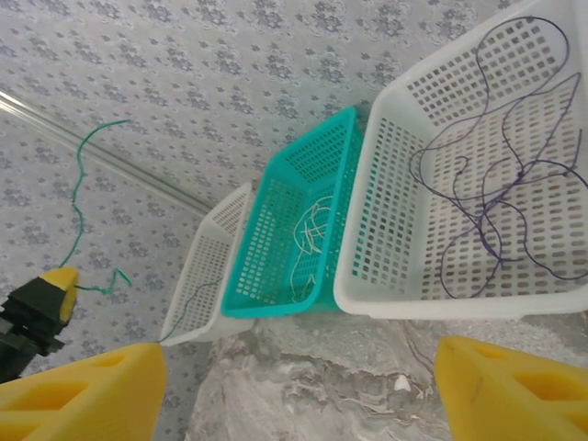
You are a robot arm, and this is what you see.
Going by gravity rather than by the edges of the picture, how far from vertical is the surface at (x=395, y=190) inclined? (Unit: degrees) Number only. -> 15
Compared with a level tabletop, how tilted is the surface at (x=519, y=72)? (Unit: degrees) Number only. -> 73
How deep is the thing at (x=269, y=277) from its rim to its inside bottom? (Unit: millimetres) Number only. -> 101
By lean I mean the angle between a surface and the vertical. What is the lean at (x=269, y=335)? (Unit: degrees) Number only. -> 90
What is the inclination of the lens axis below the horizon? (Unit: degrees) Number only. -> 28
